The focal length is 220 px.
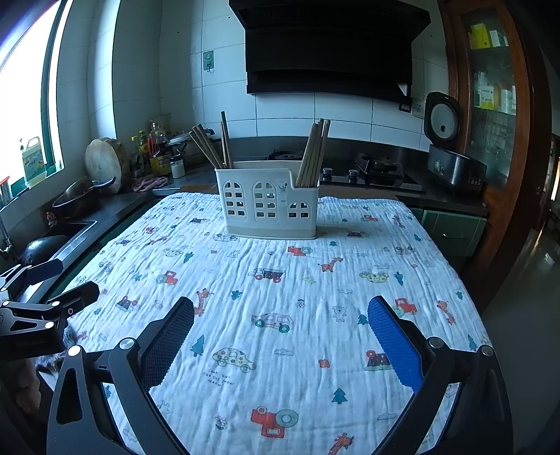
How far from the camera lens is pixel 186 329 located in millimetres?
90

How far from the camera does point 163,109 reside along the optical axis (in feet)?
3.54

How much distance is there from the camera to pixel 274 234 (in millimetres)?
425

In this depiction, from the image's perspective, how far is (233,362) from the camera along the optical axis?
0.21 meters

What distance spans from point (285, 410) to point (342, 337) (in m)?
0.11

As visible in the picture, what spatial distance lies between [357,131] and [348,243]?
93.5cm

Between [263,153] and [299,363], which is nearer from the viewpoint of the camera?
[299,363]

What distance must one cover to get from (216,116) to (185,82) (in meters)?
0.33

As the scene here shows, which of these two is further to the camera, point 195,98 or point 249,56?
point 195,98

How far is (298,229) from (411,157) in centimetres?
108.0

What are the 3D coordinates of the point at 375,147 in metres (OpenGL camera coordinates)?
(0.548, 0.514, -1.059)

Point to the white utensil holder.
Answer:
(268, 201)

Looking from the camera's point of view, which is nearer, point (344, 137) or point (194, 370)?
point (194, 370)

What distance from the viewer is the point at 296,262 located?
360 millimetres

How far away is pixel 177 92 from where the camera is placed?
3.339 feet

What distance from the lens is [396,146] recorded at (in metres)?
1.03

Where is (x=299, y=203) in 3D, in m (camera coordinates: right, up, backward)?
(0.037, 0.064, -0.388)

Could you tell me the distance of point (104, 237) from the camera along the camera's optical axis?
58.0cm
